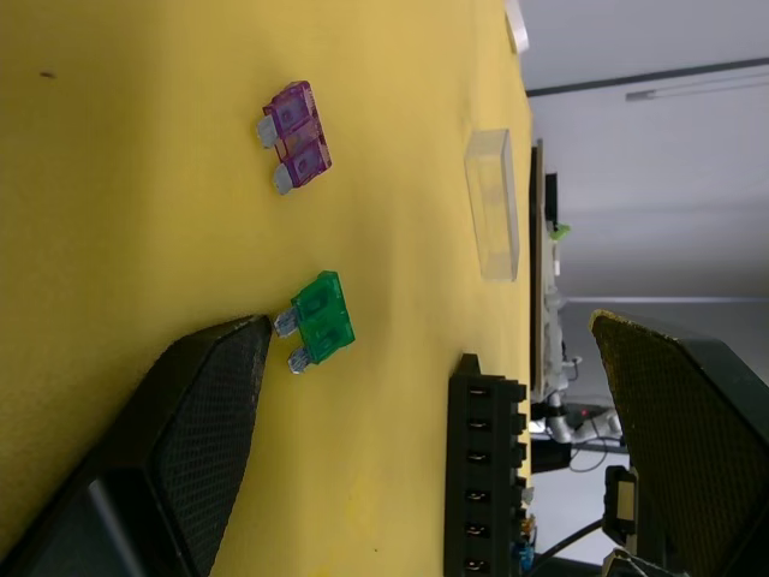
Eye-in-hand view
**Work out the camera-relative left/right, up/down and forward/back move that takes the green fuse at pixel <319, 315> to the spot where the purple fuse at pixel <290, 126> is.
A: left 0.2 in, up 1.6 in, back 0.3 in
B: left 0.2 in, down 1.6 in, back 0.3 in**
A: left 0.2 in, up 1.6 in, back 0.3 in

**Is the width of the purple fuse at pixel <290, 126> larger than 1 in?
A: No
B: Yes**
A: No

